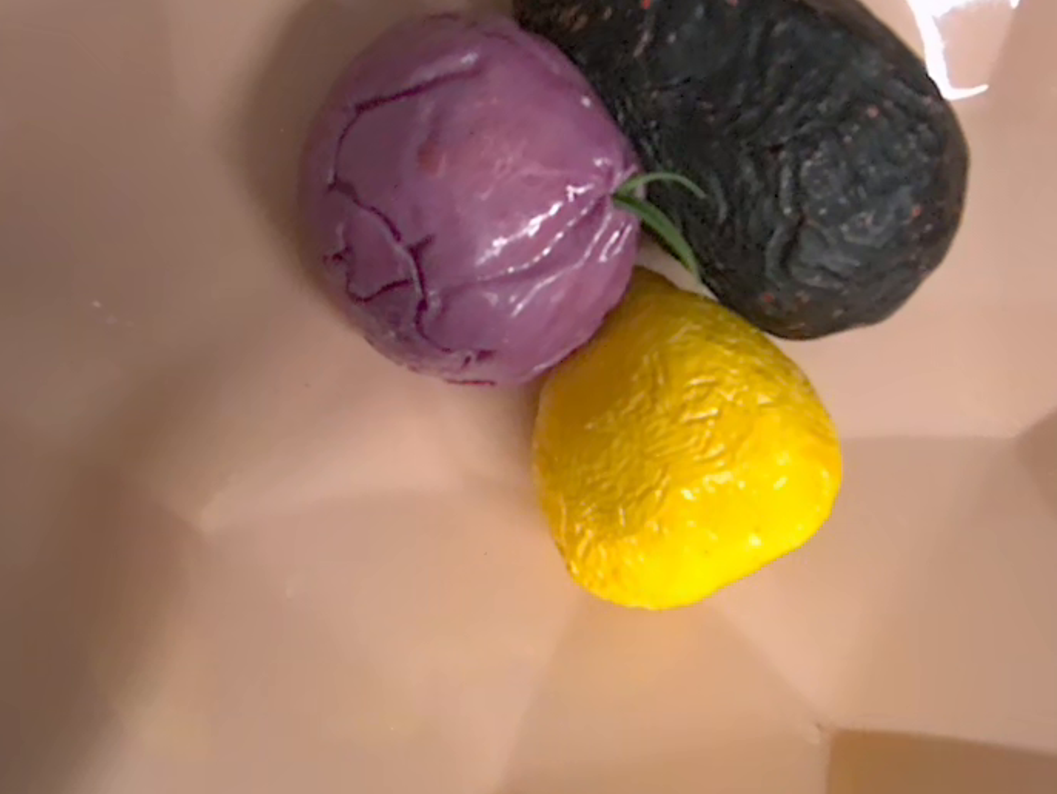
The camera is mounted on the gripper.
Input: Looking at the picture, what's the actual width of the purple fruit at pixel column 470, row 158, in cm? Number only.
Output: 5.0
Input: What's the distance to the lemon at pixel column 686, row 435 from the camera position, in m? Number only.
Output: 0.166
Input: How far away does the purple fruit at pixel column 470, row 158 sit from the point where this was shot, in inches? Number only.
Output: 6.1
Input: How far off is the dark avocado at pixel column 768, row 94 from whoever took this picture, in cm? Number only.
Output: 16.8
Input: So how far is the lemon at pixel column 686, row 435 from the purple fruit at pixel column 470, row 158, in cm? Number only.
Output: 5.4
